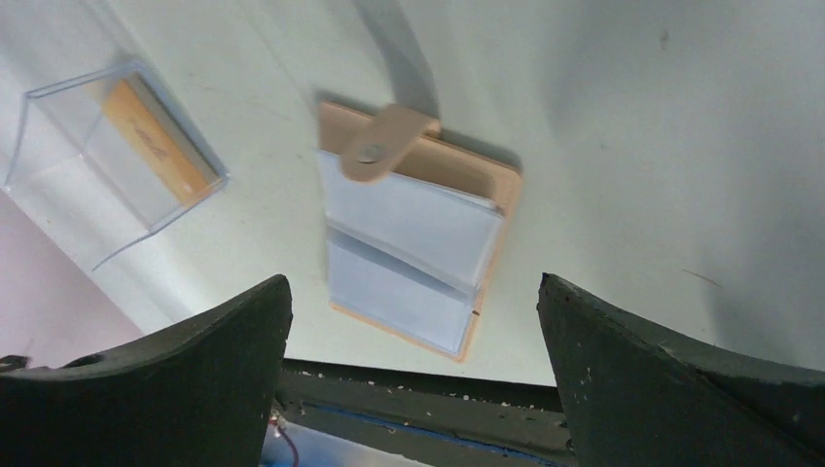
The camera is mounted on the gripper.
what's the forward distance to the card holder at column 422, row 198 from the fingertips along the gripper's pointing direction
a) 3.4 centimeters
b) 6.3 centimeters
b

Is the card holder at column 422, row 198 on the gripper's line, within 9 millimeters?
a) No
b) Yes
a

